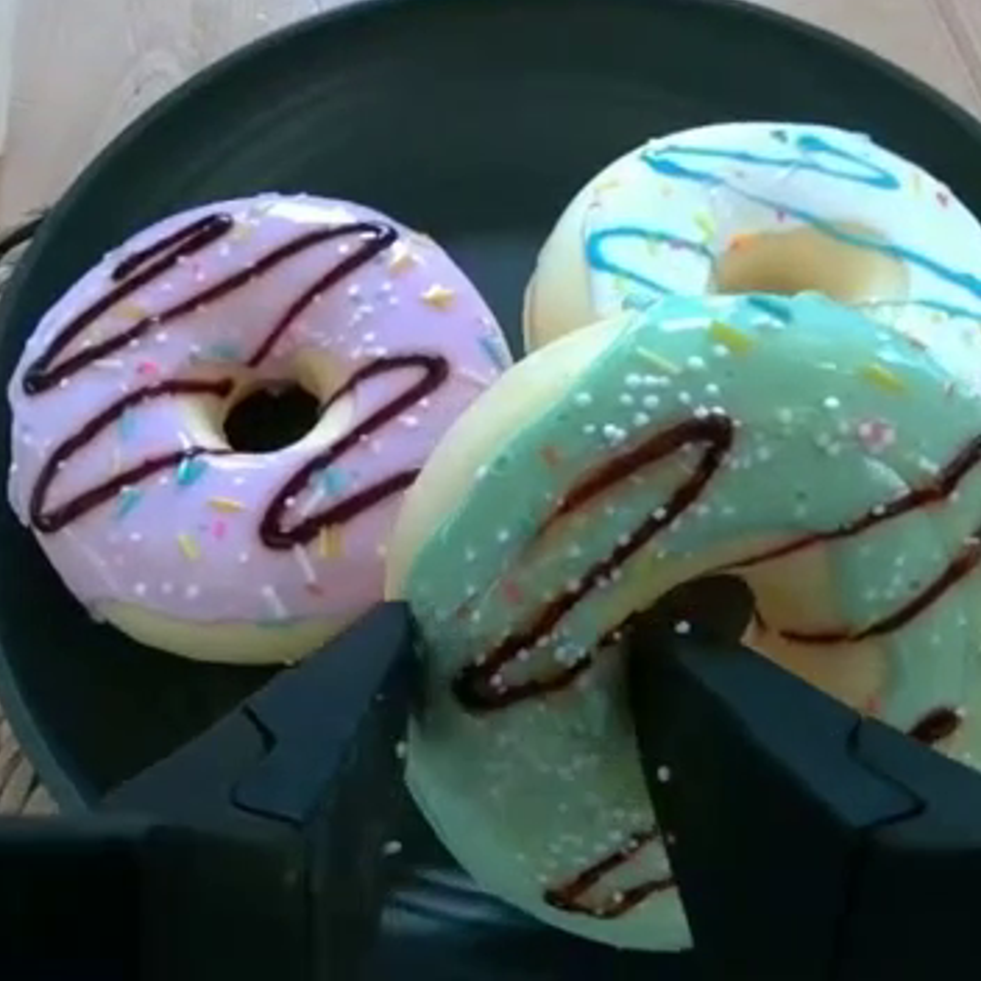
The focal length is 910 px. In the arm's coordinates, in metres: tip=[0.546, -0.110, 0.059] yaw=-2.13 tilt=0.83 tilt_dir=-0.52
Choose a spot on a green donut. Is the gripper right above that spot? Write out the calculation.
Green donut: pixel (742, 581)
Where the gripper would land: (526, 646)
Offset right in the picture: about 0.022 m
Offset up in the picture: about 0.002 m
Picture right, in the arm's axes = (cos(yaw), sin(yaw)) = (cos(-2.13), sin(-2.13)) = (-0.531, -0.848)
Picture up, in the arm's axes = (-sin(yaw), cos(yaw)) = (0.848, -0.531)
Move = offset right * picture right + offset up * picture up = 0.022 * (-0.531, -0.848) + 0.002 * (0.848, -0.531) = (-0.010, -0.020) m
Goal = tip + move = (0.546, -0.110) + (-0.010, -0.020) = (0.536, -0.130) m
Length of the move = sqrt((-0.010)^2 + (-0.020)^2) = 0.022 m
Lined up (within 0.02 m)? 0.022 >= 0.02, so no
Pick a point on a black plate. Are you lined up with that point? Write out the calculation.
Black plate: pixel (101, 673)
Where the gripper would land: (526, 646)
Offset right in the picture: about -0.065 m
Offset up in the picture: about 0.005 m (measured in the arm's xy plane; from this camera angle, the point appears below the landing spot)
Picture right, in the arm's axes = (cos(yaw), sin(yaw)) = (cos(-2.13), sin(-2.13)) = (-0.531, -0.848)
Picture up, in the arm's axes = (-sin(yaw), cos(yaw)) = (0.848, -0.531)
Move = offset right * picture right + offset up * picture up = -0.065 * (-0.531, -0.848) + 0.005 * (0.848, -0.531) = (0.039, 0.052) m
Goal = tip + move = (0.546, -0.110) + (0.039, 0.052) = (0.585, -0.058) m
Length of the move = sqrt(0.039^2 + 0.052^2) = 0.065 m
Lined up (within 0.02 m)? 0.065 >= 0.02, so no
